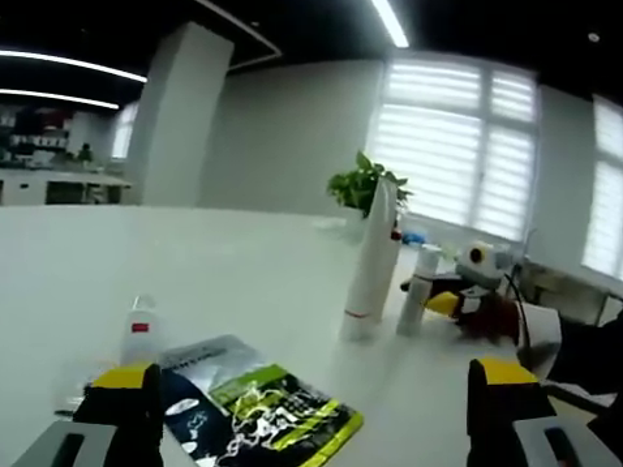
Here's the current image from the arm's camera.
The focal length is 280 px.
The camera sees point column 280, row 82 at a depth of three hundred twenty-four centimetres.
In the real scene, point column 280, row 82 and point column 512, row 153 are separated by two hundred eighty-seven centimetres, point to point.
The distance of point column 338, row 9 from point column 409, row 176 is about one hundred eighty-nine centimetres.
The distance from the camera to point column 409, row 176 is two hundred fifty-seven centimetres.
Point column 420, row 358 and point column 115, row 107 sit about six hundred fifty-seven centimetres from each other.
